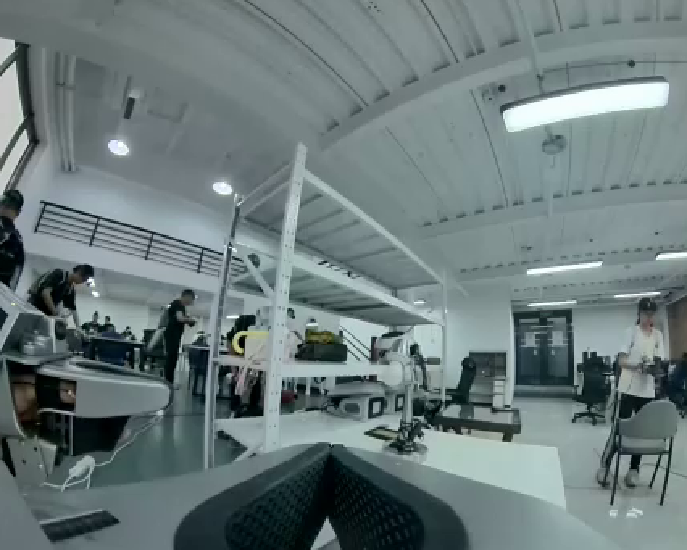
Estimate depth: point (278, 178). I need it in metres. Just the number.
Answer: 1.18
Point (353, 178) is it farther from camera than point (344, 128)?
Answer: yes
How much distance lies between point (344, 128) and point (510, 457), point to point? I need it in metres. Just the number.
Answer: 2.22
